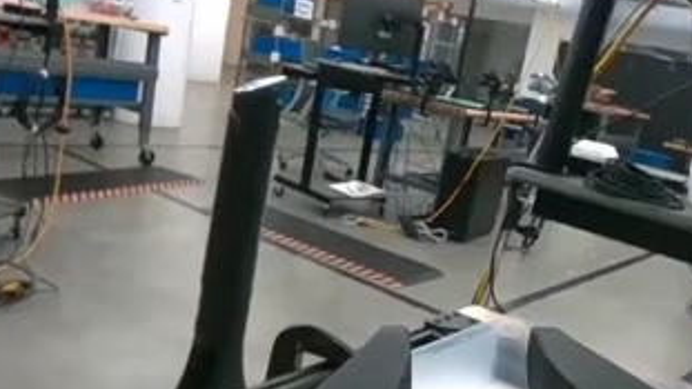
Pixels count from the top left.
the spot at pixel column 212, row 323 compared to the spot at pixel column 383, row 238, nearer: spot at pixel column 212, row 323
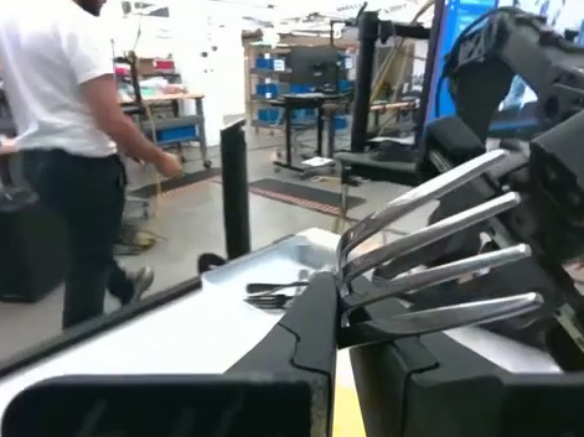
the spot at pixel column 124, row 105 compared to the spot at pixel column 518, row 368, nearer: spot at pixel column 518, row 368
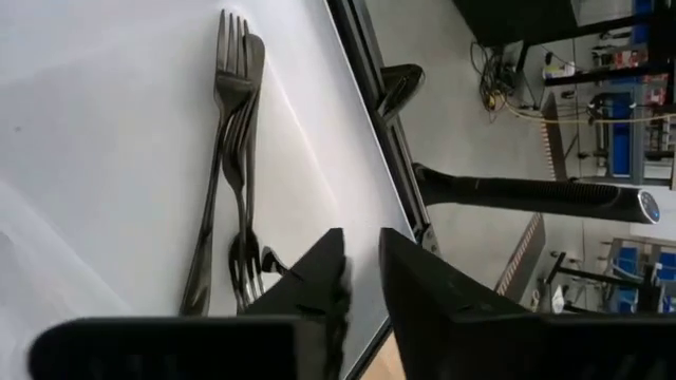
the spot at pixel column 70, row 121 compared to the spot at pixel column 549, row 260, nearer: spot at pixel column 70, row 121
